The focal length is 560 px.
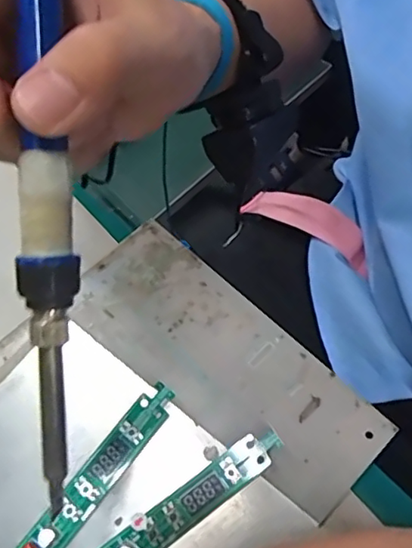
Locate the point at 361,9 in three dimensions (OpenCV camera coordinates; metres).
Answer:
(0.081, -0.137, 0.282)

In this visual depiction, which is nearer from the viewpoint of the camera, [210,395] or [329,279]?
[210,395]

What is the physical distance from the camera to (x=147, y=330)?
26.5 centimetres

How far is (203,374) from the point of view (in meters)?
0.252

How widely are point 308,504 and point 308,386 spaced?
0.152 ft

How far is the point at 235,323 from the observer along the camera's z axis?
10.34 inches

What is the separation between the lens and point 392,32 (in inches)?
10.89

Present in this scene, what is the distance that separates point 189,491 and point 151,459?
0.076ft

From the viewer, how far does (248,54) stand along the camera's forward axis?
0.283 metres

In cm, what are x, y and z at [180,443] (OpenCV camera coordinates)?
(-1.0, 6.8, 23.3)

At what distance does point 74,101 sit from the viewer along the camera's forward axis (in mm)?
159

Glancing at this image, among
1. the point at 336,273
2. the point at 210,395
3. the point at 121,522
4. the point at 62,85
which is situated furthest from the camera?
the point at 336,273

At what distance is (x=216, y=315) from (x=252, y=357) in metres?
0.026

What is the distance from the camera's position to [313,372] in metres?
0.247

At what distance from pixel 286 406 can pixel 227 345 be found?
3.7cm

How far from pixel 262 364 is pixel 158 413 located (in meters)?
0.050

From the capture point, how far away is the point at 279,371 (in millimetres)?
249

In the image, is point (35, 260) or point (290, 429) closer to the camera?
point (35, 260)

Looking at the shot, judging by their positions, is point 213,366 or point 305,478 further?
point 213,366

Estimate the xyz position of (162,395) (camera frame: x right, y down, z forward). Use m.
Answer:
(-0.018, 0.050, 0.237)

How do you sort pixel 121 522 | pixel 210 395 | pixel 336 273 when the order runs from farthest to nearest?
pixel 336 273 > pixel 210 395 > pixel 121 522

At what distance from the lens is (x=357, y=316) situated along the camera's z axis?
1.380ft

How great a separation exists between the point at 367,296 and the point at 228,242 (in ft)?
0.508
